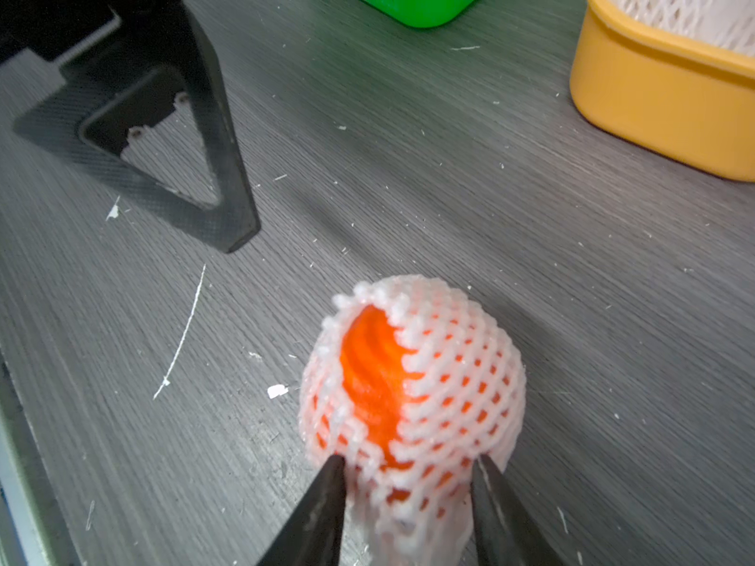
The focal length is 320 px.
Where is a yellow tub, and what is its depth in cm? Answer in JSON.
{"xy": [748, 119], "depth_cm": 15.1}
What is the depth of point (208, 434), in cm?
17.2
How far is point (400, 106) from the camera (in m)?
0.24
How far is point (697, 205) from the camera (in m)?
0.18
